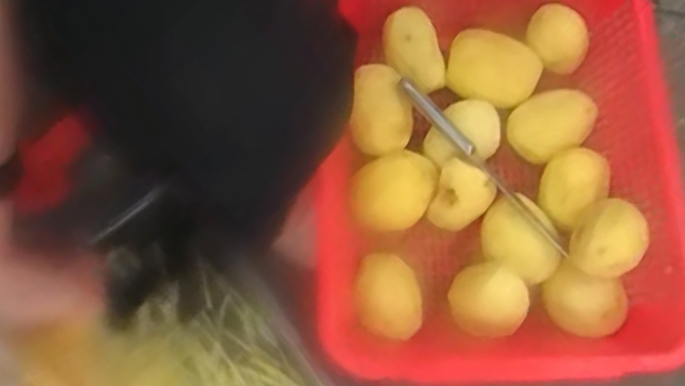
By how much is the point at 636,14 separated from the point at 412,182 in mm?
237

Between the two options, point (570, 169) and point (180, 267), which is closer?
point (570, 169)

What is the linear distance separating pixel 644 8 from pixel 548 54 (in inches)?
3.80

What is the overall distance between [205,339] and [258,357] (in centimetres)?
5.6

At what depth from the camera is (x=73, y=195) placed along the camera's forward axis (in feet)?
2.178

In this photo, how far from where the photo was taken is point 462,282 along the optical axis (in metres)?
0.597

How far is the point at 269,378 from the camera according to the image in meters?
0.618

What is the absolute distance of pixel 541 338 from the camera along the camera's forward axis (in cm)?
57.2

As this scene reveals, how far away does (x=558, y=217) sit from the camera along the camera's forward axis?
594 mm

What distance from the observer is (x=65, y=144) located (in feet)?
2.187

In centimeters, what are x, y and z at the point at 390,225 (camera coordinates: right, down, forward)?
(4.6, 3.1, 62.4)

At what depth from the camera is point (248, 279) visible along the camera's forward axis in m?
0.630

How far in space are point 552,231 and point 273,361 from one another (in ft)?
0.944

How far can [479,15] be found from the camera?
2.104 feet

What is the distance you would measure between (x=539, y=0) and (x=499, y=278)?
0.854 ft

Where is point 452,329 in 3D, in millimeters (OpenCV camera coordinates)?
(102, 126, 599)

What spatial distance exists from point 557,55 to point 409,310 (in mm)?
271

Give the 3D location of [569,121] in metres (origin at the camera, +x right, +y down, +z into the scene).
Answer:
(0.210, -0.066, 0.599)

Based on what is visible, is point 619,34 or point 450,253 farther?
point 450,253

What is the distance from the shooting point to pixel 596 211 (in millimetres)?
571
